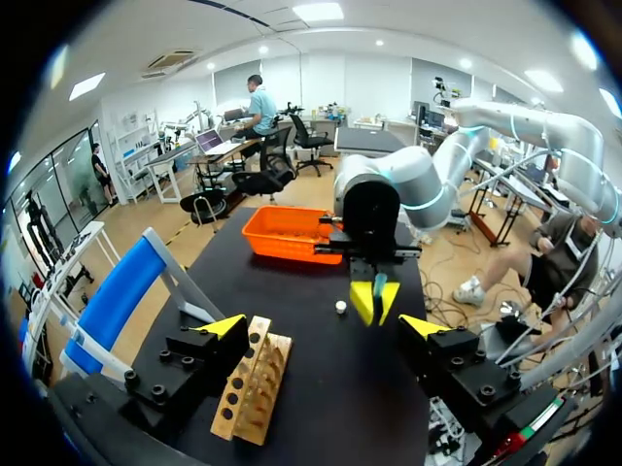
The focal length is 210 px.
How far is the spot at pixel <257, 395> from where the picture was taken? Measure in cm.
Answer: 25.3
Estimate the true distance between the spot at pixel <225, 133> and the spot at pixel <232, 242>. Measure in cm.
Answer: 469.8
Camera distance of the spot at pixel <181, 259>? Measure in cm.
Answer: 167.2
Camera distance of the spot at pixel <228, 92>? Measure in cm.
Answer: 414.1
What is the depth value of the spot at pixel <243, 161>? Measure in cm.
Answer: 236.0
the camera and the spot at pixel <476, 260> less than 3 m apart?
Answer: yes
